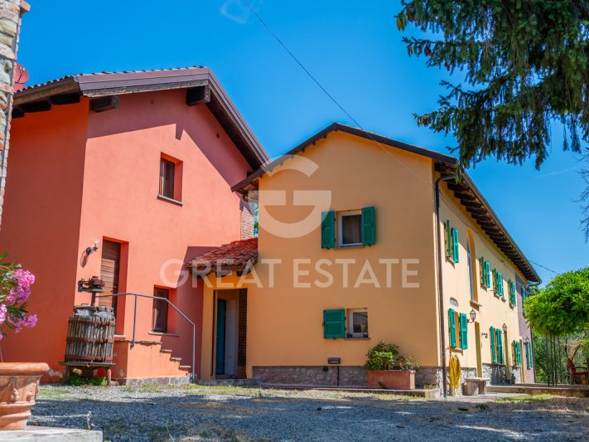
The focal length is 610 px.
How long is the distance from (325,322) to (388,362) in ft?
6.23

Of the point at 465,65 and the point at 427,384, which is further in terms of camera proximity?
the point at 427,384

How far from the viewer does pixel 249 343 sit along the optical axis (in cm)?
1511

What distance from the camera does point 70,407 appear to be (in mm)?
7623

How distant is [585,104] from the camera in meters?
8.18

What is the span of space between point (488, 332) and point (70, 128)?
13.2 m

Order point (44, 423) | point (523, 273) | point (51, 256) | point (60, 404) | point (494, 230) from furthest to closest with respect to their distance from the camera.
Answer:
point (523, 273) > point (494, 230) > point (51, 256) > point (60, 404) > point (44, 423)

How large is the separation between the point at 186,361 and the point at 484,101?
9.51 m

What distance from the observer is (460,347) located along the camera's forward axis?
1470 centimetres

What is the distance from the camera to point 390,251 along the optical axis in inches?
548

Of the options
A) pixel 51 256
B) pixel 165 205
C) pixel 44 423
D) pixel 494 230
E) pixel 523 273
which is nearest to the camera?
pixel 44 423

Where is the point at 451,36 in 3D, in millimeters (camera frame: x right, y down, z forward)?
(2094, -2458, 8135)

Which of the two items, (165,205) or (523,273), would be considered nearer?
(165,205)

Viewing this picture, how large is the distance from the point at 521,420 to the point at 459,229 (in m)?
8.42

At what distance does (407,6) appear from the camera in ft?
26.3

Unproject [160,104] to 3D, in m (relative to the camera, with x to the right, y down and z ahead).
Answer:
(-3.29, -2.86, 14.94)

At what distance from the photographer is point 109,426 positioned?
238 inches

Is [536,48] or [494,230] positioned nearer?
[536,48]

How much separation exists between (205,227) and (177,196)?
4.23 ft

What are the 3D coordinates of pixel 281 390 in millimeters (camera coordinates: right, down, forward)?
(-280, 3570, 12897)

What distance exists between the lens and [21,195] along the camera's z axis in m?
13.2

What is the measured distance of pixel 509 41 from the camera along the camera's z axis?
7.83 metres

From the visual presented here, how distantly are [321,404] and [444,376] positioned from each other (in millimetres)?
4261
